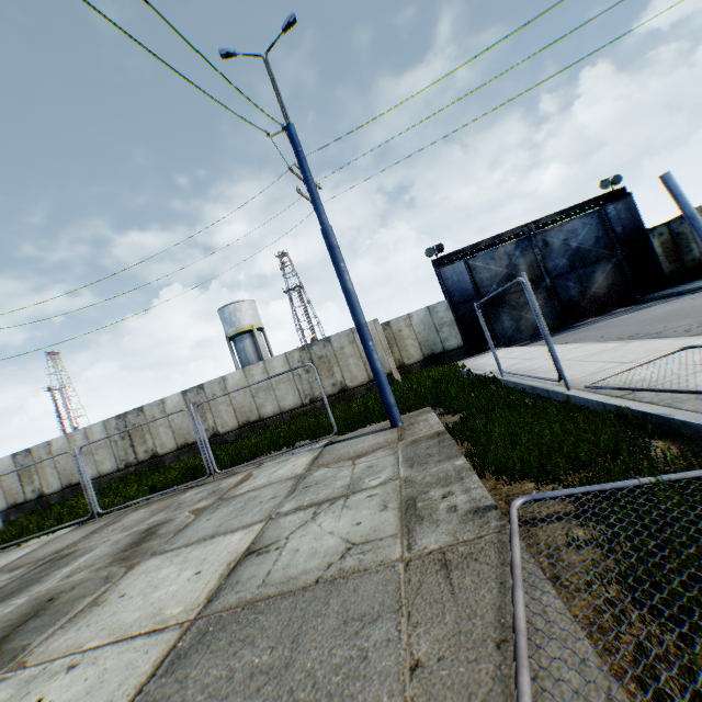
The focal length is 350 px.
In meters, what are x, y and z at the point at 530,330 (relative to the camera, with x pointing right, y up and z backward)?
(10.19, 1.15, -19.95)

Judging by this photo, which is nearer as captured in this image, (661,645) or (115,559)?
(661,645)

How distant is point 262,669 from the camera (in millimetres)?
2252

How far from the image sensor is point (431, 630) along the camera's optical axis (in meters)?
2.09

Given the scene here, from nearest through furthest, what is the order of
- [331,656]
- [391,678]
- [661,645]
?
[661,645], [391,678], [331,656]

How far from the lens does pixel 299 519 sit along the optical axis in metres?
4.60

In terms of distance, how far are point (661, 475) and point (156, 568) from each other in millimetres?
5710

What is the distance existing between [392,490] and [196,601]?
2.37 meters

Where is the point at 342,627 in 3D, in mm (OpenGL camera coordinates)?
(-55, -1868, -2367)

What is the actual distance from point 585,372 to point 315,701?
7.19 meters

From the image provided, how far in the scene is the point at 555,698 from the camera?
4.86 feet

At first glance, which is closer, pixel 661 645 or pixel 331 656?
pixel 661 645

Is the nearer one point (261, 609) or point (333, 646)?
point (333, 646)

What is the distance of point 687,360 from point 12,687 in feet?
29.4

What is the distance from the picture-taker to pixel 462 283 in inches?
801

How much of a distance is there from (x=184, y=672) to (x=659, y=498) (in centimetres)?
359

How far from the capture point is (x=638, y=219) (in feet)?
63.0

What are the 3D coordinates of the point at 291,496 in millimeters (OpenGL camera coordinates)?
(-979, -2381, -5750)

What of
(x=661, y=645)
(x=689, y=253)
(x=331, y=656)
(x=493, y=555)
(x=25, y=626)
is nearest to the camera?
(x=661, y=645)

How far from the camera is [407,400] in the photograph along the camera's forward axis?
10.7m

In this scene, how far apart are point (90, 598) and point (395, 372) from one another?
14279 millimetres

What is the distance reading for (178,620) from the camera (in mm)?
3203

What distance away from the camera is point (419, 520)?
11.3 ft
